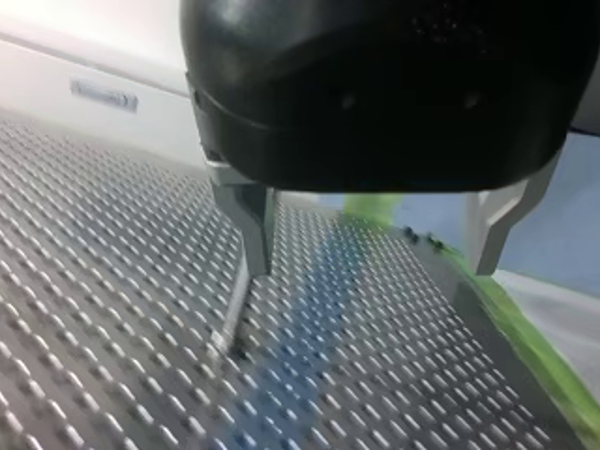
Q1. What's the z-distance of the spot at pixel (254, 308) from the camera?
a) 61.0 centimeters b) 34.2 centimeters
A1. b) 34.2 centimeters

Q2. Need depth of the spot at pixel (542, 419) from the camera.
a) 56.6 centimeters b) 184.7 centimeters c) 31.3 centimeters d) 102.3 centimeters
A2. c) 31.3 centimeters

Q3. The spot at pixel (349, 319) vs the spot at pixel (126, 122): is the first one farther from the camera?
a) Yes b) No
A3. b) No

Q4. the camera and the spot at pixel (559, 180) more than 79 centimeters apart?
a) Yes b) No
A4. a) Yes

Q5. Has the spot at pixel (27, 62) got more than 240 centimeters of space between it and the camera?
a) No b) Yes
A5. a) No

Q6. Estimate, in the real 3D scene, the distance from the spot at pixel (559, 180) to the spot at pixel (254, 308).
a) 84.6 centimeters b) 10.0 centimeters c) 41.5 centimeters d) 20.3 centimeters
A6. a) 84.6 centimeters

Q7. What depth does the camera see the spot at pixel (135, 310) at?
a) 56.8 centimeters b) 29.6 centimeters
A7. b) 29.6 centimeters

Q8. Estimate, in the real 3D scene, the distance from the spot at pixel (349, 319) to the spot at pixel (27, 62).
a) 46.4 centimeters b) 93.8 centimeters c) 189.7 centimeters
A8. b) 93.8 centimeters

